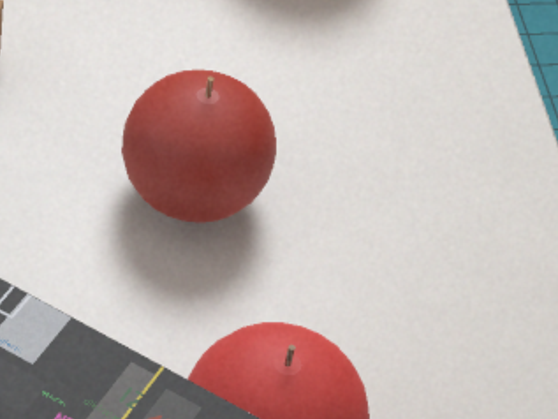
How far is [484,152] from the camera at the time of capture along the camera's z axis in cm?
93.2

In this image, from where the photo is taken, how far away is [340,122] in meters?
0.931

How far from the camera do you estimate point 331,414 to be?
0.745 meters

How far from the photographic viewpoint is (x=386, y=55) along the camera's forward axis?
96.5 centimetres

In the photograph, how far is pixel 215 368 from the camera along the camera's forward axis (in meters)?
0.754

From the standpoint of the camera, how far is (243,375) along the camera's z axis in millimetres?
746
